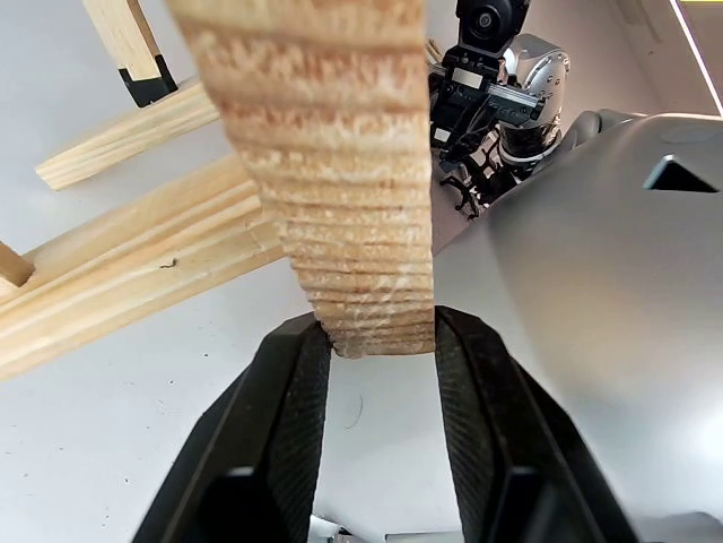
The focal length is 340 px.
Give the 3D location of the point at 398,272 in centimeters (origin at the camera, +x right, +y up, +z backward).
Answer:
(0.6, 0.5, -7.7)

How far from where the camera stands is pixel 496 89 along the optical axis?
0.789 feet

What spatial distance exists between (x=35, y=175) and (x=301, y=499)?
12.40 inches

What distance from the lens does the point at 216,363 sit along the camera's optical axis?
27.2 cm

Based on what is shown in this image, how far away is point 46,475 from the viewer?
0.176 m

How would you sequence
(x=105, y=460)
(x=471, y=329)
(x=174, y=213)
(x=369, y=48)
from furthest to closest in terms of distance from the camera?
(x=105, y=460) → (x=174, y=213) → (x=471, y=329) → (x=369, y=48)

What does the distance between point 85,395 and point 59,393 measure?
1.3 cm

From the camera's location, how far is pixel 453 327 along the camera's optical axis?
0.261 ft

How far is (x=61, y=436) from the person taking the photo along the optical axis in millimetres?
188

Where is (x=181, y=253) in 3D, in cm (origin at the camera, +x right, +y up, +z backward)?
(-6.2, 1.3, -11.1)

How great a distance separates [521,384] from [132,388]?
24.9 cm

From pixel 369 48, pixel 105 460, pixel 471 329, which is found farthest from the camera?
pixel 105 460

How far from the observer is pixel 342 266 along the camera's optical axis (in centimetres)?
7.5

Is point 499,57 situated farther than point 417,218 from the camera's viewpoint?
Yes

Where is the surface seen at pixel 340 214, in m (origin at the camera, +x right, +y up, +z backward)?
(-0.006, 0.016, -0.068)

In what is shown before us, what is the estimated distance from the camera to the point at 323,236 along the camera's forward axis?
0.070 metres

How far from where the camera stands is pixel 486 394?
0.204ft

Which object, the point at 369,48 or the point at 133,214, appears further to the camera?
the point at 133,214

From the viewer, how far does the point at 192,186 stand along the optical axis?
110mm

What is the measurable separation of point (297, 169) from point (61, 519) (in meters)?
0.228

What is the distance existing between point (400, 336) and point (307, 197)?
44 millimetres

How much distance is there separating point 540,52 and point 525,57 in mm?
15
